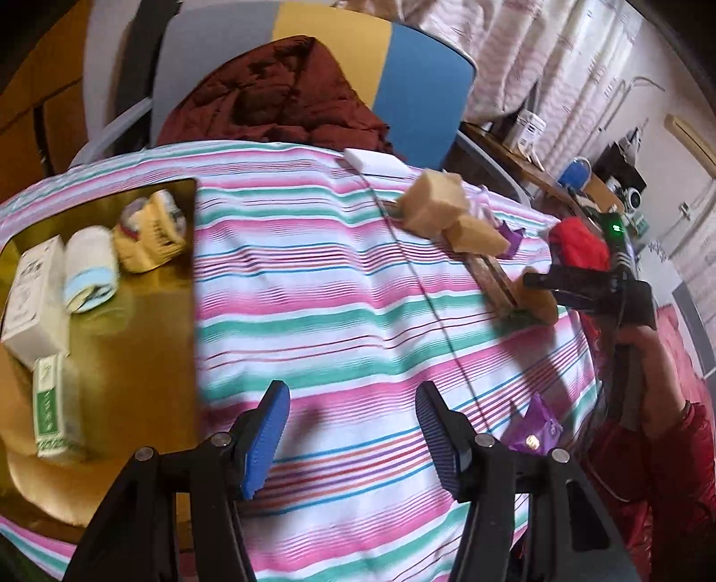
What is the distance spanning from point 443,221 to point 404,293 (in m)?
0.105

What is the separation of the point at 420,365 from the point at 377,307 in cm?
6.4

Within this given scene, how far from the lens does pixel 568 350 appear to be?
0.300 meters

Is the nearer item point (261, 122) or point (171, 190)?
point (171, 190)

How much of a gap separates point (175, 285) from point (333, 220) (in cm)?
17.4

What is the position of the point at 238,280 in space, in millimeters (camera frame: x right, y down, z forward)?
(-94, -29, 213)

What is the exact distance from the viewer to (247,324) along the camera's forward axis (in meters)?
0.194

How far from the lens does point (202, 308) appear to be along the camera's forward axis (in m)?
0.191

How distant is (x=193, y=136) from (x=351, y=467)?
81.4 cm

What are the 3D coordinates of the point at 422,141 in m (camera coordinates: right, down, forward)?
(0.262, -0.654, 0.868)

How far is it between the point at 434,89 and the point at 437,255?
0.884 meters

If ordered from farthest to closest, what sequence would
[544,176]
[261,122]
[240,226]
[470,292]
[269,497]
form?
[544,176]
[261,122]
[470,292]
[240,226]
[269,497]

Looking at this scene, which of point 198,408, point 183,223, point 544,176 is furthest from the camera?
point 544,176

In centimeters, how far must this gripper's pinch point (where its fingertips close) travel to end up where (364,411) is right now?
6.2

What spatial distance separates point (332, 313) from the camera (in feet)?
0.729

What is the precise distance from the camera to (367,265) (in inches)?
11.01

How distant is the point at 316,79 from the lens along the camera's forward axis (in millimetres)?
542

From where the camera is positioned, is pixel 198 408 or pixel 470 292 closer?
pixel 198 408

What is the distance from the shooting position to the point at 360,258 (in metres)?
0.283

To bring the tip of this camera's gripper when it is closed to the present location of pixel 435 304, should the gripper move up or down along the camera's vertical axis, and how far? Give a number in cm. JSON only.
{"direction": "up", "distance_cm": 4.4}

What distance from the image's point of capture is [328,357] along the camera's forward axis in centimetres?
19.9

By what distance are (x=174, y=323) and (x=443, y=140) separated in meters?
1.098

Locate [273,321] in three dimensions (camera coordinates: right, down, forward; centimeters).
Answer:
(-6.0, 0.5, 20.3)

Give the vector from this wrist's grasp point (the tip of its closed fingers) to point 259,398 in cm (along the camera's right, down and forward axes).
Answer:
(-5.9, 1.9, 3.3)

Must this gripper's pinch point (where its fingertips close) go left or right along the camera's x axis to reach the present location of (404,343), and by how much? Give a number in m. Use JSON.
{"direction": "right", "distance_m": 0.044}

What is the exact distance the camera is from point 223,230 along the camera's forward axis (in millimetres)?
236

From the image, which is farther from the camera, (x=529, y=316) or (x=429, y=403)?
(x=529, y=316)
